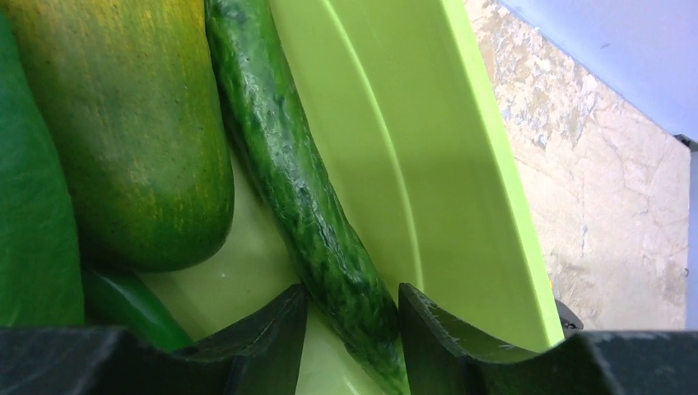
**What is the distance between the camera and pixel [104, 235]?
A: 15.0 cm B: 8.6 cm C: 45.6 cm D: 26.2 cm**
B

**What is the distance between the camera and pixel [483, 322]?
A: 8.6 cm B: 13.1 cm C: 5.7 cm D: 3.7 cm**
B

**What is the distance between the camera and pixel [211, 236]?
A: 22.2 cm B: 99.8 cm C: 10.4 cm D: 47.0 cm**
C

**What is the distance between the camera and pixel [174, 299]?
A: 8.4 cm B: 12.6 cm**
B

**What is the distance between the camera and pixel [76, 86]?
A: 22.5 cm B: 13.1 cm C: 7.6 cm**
C

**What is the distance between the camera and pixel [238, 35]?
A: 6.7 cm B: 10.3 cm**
B

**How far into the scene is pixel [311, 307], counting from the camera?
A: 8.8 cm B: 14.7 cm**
B

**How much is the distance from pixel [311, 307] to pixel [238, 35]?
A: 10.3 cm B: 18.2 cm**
A

